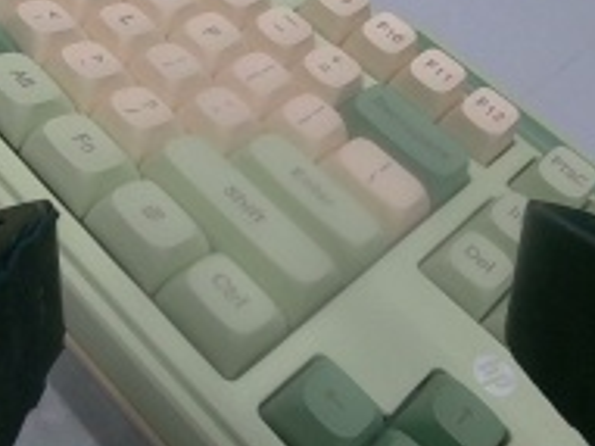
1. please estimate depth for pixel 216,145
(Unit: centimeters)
16.3 cm, roughly.
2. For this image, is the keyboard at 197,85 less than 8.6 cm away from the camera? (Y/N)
N
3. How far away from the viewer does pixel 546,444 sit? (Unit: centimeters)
About 14.5 cm.
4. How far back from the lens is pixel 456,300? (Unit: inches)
I'd say 6.3 in.
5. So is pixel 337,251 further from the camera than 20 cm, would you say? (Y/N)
N
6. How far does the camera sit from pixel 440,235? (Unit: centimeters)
That's 17.3 cm.
